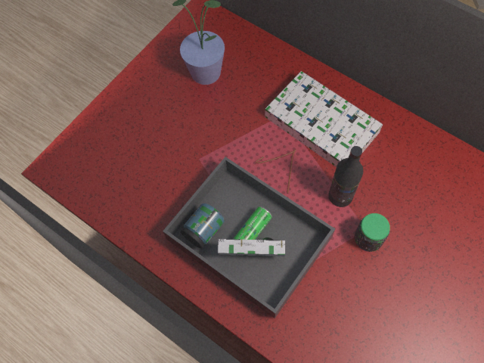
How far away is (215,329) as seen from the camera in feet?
7.33

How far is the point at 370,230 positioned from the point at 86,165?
91.5cm

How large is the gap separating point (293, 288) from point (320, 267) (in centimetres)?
12.9

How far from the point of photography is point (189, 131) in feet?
5.89

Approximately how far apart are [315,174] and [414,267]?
40.8 cm

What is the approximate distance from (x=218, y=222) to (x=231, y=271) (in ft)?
0.49

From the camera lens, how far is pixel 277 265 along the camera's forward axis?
5.229 ft

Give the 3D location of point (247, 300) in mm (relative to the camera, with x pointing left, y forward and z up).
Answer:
(-16, 1558, -343)

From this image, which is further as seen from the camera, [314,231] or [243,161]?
[243,161]

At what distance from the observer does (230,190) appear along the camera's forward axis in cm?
169.9

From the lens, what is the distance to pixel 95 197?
5.600ft

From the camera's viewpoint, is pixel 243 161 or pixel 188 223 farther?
pixel 243 161

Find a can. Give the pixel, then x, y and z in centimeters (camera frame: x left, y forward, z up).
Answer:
(254,224), at (-3.7, 159.3, -12.8)

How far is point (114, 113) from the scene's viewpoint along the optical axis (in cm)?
183.2

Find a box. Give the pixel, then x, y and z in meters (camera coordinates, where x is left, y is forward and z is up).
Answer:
(321, 119), at (-0.256, 1.738, 0.200)

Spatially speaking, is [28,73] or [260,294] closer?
[260,294]

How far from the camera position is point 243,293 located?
1535 millimetres

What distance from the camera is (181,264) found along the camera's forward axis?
5.276ft

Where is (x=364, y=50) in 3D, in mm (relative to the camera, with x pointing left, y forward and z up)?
(-390, 1728, 419)
